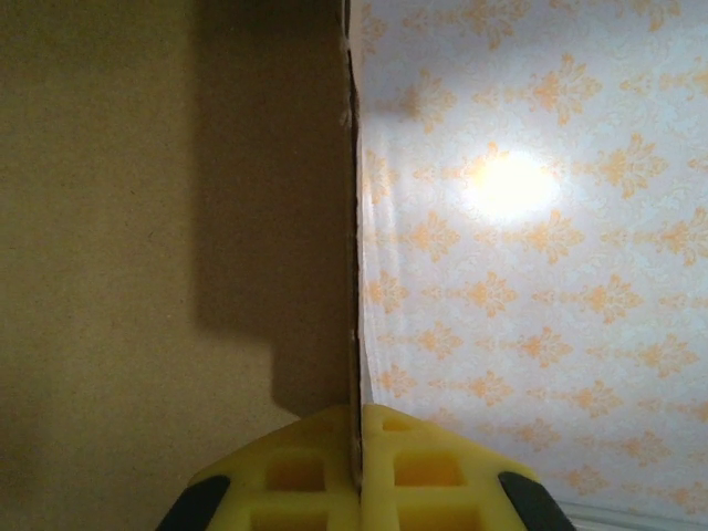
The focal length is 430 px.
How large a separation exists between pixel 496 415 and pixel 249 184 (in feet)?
1.851

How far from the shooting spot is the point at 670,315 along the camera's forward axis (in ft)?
1.467

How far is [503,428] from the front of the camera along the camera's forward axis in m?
0.580

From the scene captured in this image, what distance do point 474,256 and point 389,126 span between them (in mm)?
167

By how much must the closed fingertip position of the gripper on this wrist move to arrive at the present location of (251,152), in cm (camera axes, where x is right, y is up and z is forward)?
(-2.5, 6.0, 0.5)

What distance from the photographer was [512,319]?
502 millimetres

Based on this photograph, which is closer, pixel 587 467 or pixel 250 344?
pixel 250 344

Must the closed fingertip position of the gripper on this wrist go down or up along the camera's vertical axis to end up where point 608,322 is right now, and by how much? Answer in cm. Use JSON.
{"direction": "down", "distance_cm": 3.1}

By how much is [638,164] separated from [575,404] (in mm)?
300

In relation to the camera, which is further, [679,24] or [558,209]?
[558,209]

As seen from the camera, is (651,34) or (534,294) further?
(534,294)

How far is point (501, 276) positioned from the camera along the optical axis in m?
0.480

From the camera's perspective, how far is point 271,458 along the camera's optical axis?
0.232ft

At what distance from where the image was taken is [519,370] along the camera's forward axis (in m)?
0.531

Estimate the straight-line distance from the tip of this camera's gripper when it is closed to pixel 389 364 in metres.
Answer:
0.503

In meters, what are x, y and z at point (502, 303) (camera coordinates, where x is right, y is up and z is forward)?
(0.166, -0.048, 0.496)

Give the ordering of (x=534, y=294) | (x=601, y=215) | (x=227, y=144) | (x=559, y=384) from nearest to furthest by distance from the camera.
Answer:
(x=227, y=144) < (x=601, y=215) < (x=534, y=294) < (x=559, y=384)

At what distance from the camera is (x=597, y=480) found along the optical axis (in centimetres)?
57.6

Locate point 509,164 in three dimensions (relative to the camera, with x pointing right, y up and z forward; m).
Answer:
(0.149, 0.096, 0.424)

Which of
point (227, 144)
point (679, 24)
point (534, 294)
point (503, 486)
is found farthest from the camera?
point (534, 294)

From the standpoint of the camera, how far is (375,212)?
0.487m

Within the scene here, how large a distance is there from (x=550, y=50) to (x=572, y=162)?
0.103 m

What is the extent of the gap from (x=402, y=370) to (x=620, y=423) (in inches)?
10.76

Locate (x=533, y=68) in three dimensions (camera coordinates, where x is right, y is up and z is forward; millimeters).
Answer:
(156, 172, 381)

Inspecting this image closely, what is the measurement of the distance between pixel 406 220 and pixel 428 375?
8.73 inches

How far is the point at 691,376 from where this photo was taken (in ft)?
1.544

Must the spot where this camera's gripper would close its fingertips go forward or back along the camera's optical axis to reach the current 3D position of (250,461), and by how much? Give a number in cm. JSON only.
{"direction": "back", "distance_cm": 2.4}
